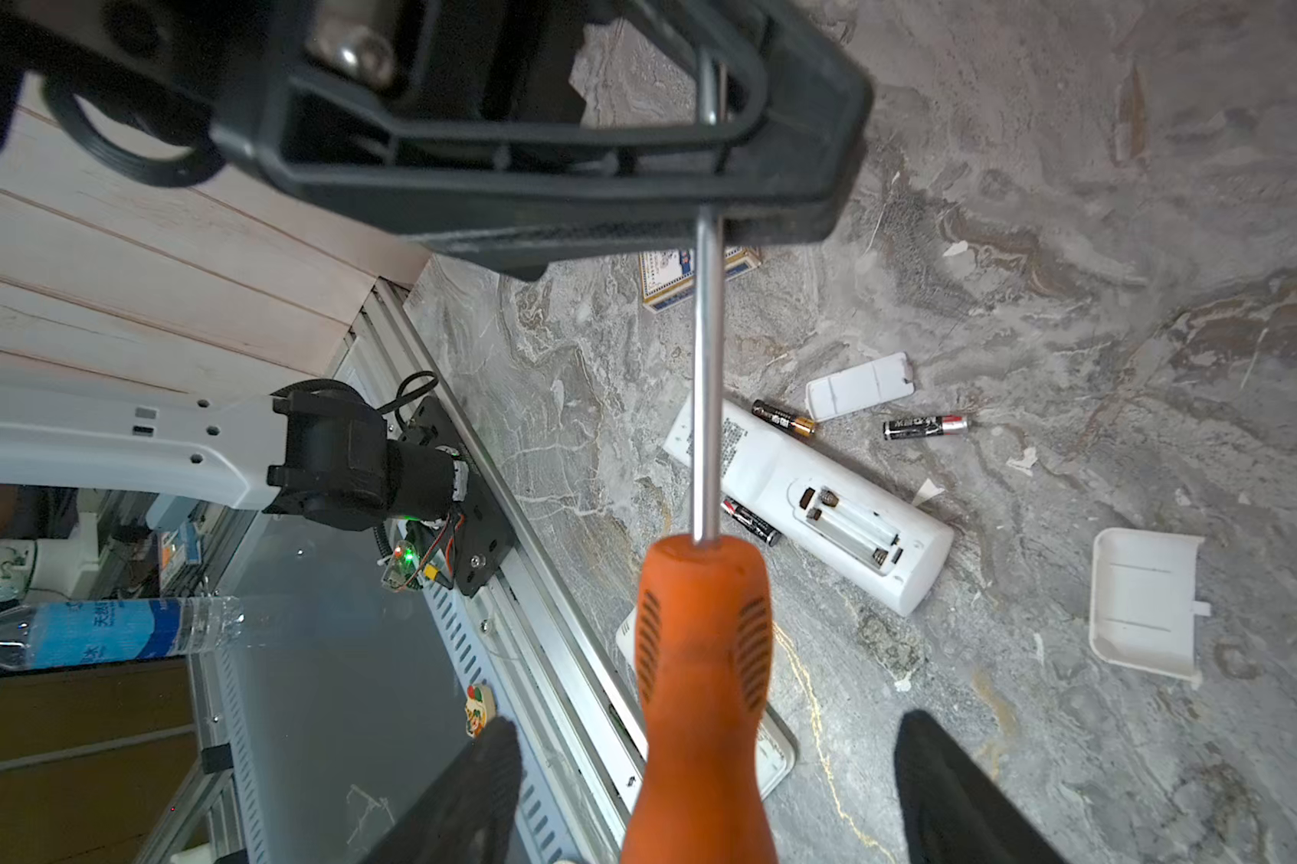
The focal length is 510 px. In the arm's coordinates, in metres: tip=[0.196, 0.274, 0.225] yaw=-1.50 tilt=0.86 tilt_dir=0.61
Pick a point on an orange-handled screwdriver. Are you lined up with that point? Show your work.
Orange-handled screwdriver: pixel (699, 677)
Where the gripper would land, going straight down: (697, 745)
Error right in the picture ~ 0.012 m
Error up in the picture ~ 0.014 m
Picture right, in the arm's axes = (cos(yaw), sin(yaw)) = (cos(-1.50), sin(-1.50)) = (0.071, -0.997)
Picture up, in the arm's axes = (-sin(yaw), cos(yaw)) = (0.997, 0.071)
Move = error right * picture right + error up * picture up = 0.012 * (0.071, -0.997) + 0.014 * (0.997, 0.071) = (0.015, -0.011) m
Target = tip + move = (0.196, 0.274) + (0.015, -0.011) = (0.211, 0.263) m
Length of the move = sqrt(0.015**2 + (-0.011)**2) = 0.019 m
Lined up (within 0.02 m)? 0.019 < 0.02, so yes
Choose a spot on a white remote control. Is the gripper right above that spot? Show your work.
White remote control: pixel (813, 493)
Where the gripper would land, going straight down: (697, 745)
Error right in the picture ~ -0.037 m, after correcting for the viewing angle (in raw pixels, the point is right of the landing spot)
Error up in the picture ~ 0.075 m
Picture right, in the arm's axes = (cos(yaw), sin(yaw)) = (cos(-1.50), sin(-1.50)) = (0.071, -0.997)
Picture up, in the arm's axes = (-sin(yaw), cos(yaw)) = (0.997, 0.071)
Move = error right * picture right + error up * picture up = -0.037 * (0.071, -0.997) + 0.075 * (0.997, 0.071) = (0.072, 0.042) m
Target = tip + move = (0.196, 0.274) + (0.072, 0.042) = (0.268, 0.316) m
Length of the move = sqrt(0.072**2 + 0.042**2) = 0.083 m
Lined up (within 0.02 m)? 0.083 >= 0.02, so no
